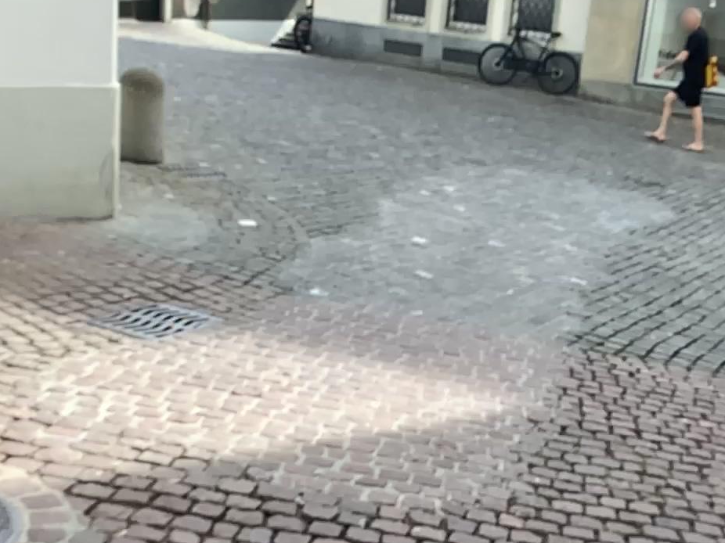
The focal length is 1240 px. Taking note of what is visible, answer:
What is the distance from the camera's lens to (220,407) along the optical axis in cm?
440

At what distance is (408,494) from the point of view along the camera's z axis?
3835 mm

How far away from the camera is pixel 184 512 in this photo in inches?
136

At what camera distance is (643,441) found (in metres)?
4.71

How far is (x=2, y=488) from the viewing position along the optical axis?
11.4ft
